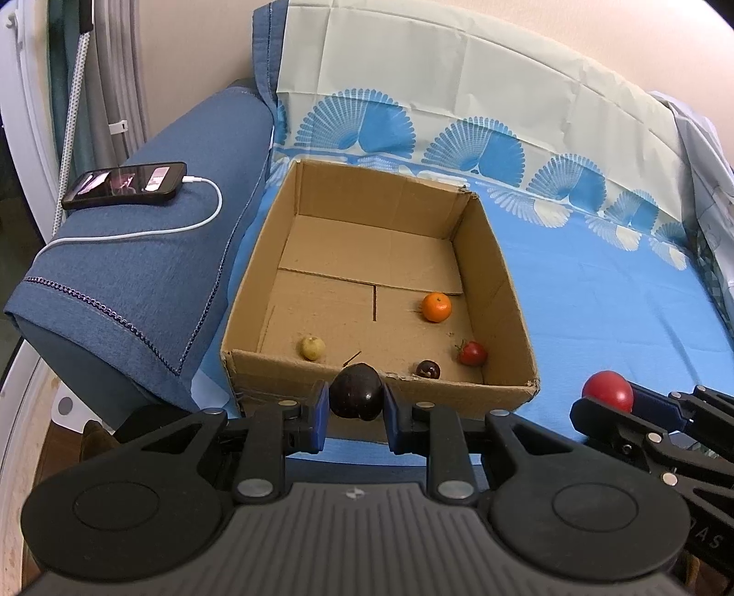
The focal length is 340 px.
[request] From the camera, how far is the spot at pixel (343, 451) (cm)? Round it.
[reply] Approximately 34 centimetres.
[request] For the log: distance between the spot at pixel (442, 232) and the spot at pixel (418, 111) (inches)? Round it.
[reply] Approximately 13 inches.
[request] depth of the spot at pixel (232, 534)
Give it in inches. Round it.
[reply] Approximately 2 inches.
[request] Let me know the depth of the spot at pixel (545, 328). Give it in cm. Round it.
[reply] Approximately 49 centimetres.
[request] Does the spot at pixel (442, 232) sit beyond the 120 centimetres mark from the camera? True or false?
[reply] False.
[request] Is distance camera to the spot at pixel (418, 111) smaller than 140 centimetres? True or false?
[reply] True.
